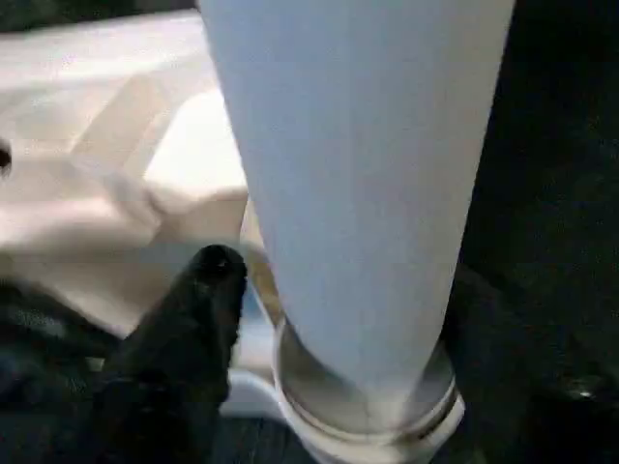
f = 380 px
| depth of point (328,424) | 0.09 m |
